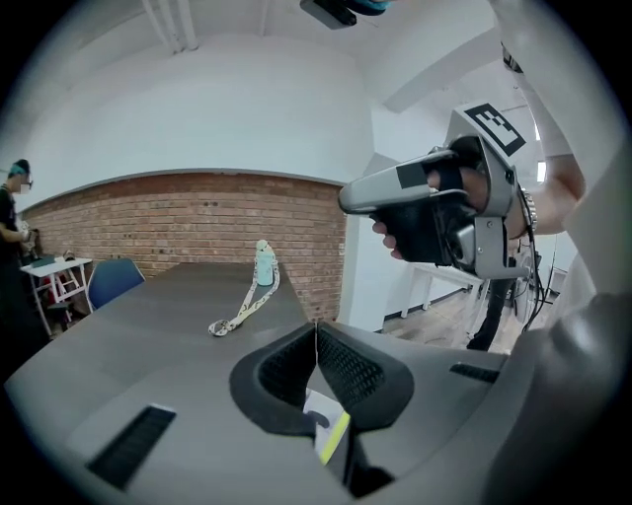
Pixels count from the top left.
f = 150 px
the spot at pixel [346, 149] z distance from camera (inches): 47.0
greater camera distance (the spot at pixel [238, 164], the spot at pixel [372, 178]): spot at pixel [238, 164]
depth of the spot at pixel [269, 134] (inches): 38.6
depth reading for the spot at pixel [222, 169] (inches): 37.0
